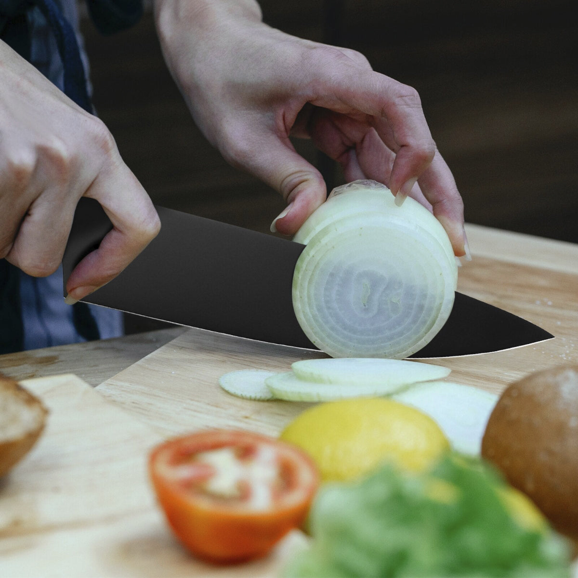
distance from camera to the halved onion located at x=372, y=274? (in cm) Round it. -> 56
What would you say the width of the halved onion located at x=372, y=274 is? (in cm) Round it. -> 8
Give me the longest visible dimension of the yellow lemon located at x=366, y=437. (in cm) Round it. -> 6
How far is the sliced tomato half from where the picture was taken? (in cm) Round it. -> 37
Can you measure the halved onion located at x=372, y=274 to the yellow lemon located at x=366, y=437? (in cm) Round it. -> 16
